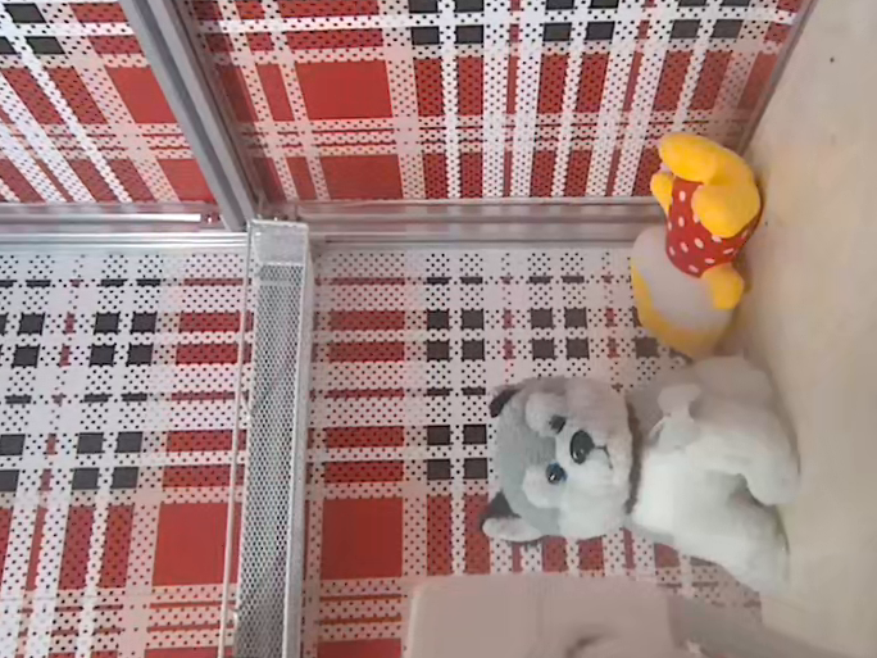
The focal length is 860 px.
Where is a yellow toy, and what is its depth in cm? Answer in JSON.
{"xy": [687, 281], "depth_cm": 73.9}
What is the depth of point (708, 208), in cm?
67.6
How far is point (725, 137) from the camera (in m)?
0.800
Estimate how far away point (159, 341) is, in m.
0.827
